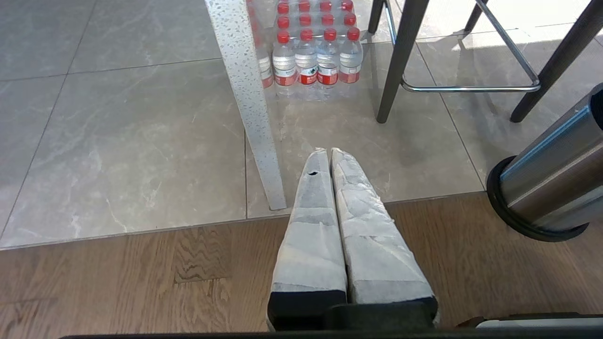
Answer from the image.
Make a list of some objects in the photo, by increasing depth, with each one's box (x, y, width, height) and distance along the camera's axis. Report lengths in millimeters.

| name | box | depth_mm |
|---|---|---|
| metal trash can | [487, 83, 116, 159] | 608 |
| dark bar stool | [368, 0, 235, 123] | 622 |
| clear plastic water bottle | [295, 29, 23, 71] | 815 |
| clear plastic water bottle | [339, 27, 24, 70] | 815 |
| clear plastic water bottle | [272, 30, 25, 67] | 821 |
| clear plastic water bottle | [277, 16, 13, 15] | 826 |
| clear plastic water bottle | [317, 28, 23, 71] | 826 |

